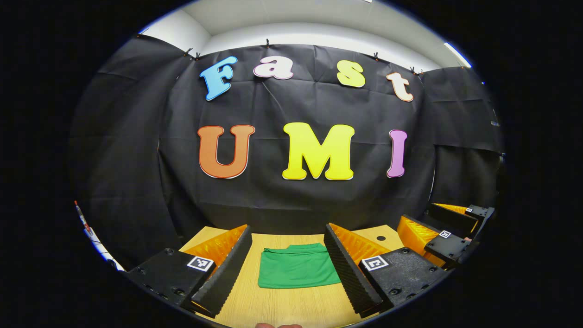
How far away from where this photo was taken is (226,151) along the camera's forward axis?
0.671m

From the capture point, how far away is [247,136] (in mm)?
673

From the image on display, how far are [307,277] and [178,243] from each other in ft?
2.583

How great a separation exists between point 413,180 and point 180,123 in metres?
1.410

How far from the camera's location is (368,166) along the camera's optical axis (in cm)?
65.6

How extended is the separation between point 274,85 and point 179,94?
0.607 meters

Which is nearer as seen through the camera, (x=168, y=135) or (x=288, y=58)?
(x=168, y=135)

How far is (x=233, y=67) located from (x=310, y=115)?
613 millimetres

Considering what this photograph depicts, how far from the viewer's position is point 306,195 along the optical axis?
0.670 meters

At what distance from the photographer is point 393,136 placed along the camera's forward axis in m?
0.648

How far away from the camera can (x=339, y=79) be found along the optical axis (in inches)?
27.08

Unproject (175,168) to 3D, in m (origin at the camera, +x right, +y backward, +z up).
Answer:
(-0.627, -0.625, -0.022)

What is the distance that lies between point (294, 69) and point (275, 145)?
1.683ft

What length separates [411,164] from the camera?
662 millimetres

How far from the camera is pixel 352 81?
2.252 ft

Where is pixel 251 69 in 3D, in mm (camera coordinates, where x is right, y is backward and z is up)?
(-230, -678, 624)

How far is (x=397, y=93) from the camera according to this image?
64.5 cm

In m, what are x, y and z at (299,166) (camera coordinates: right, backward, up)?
(0.037, -0.672, -0.014)

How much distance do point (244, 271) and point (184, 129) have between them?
81.3 cm
